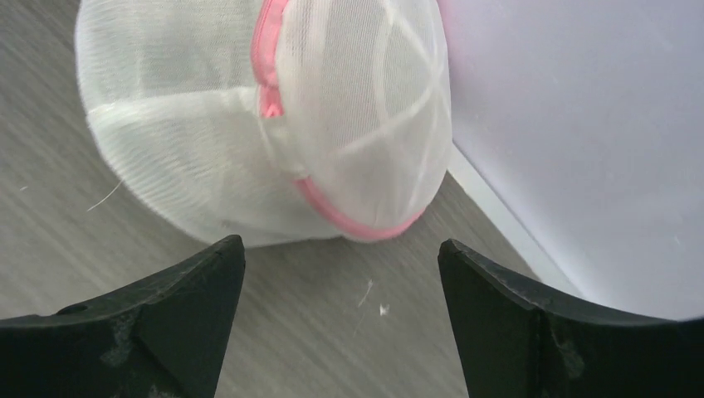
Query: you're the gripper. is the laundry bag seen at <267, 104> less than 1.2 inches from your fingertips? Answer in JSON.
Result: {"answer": false}
